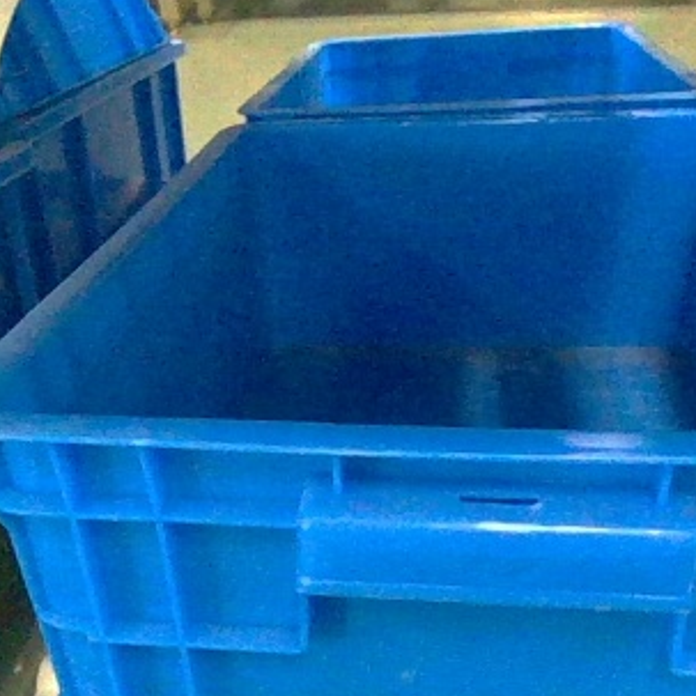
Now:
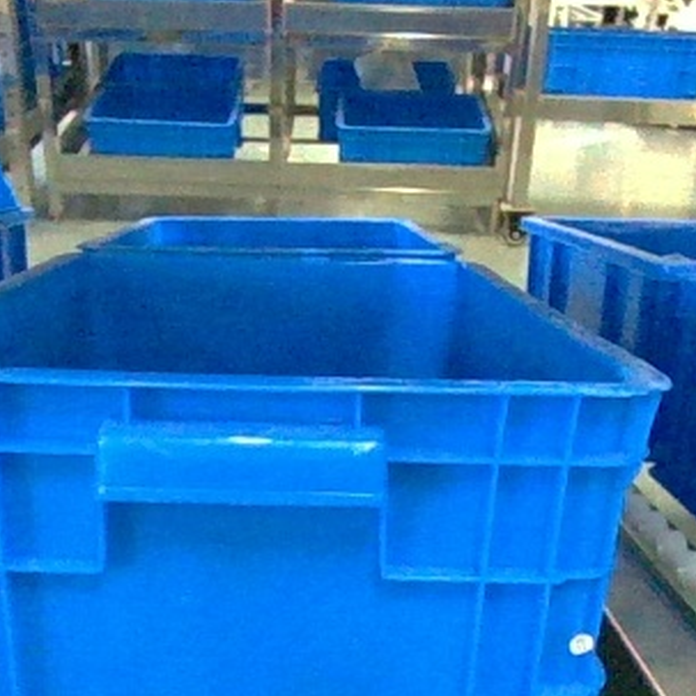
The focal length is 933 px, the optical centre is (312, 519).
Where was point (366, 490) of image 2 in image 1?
[670, 592]
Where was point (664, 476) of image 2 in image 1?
out of view
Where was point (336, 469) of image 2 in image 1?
[630, 567]
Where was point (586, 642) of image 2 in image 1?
out of view
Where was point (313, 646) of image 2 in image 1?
out of view
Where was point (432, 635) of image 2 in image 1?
out of view
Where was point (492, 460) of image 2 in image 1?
out of view
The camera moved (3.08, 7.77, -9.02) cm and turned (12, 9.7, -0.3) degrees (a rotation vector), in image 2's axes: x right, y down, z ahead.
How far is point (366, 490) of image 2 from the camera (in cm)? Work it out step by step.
Same point in image 1: (670, 592)
Lens distortion: small
Without the rotation = (670, 592) rotated by (-12, -9.7, 0.3) degrees = (507, 788)
Disparity in y = 788 - 490 = 298 px
Pixels from centre = 788 - 519 = 269 px
Depth = (focal length * move down - pixels from centre * move ahead) / disparity = (933 * 7.77 - 269 * (-9.02)) / 298 = (7249.41 - (-2426.38)) / 298 = 9675.79 / 298 = 32.5 cm
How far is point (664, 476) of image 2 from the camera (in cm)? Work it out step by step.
Same point in image 1: out of view, so can't triangulate
Estimated depth: about 71.9 cm
